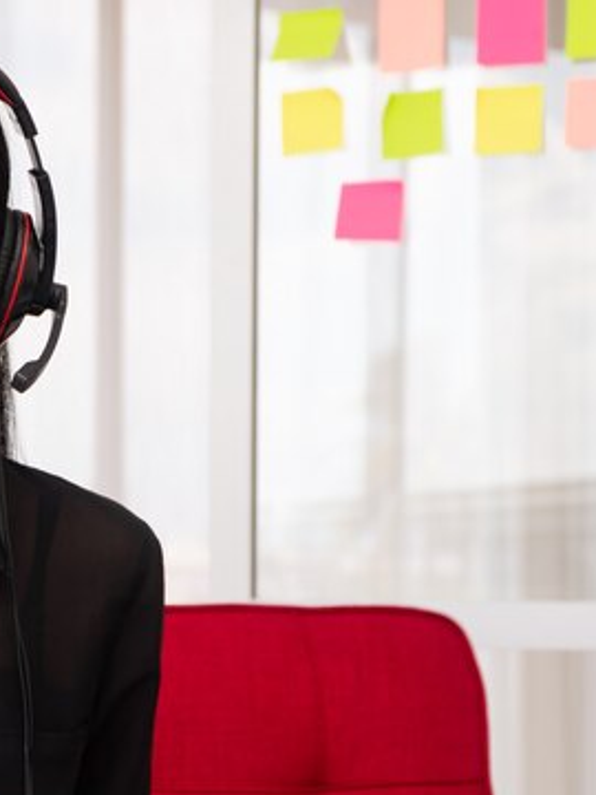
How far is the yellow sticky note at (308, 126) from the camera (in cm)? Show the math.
Endpoints: (312, 88), (312, 154)
Actual span ~ 8.5 cm
Apparent span = 154 - 88 = 66 px
Focal length ~ 1780 px
Depth = focal length * actual span / apparent span = 1780 * 8.5 / 66 = 229.2 cm
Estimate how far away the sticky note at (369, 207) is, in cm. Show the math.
Endpoints: (336, 212), (404, 212)
Actual span ~ 8.8 cm
Apparent span = 404 - 336 = 68 px
Depth = focal length * actual span / apparent span = 1780 * 8.8 / 68 = 230.4 cm
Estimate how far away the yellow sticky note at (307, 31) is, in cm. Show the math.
Endpoints: (275, 34), (342, 34)
Actual span ~ 8.6 cm
Apparent span = 342 - 275 = 67 px
Depth = focal length * actual span / apparent span = 1780 * 8.6 / 67 = 228.5 cm
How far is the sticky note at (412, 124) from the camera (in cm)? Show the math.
Endpoints: (412, 91), (412, 157)
Actual span ~ 8.5 cm
Apparent span = 157 - 91 = 66 px
Depth = focal length * actual span / apparent span = 1780 * 8.5 / 66 = 229.2 cm
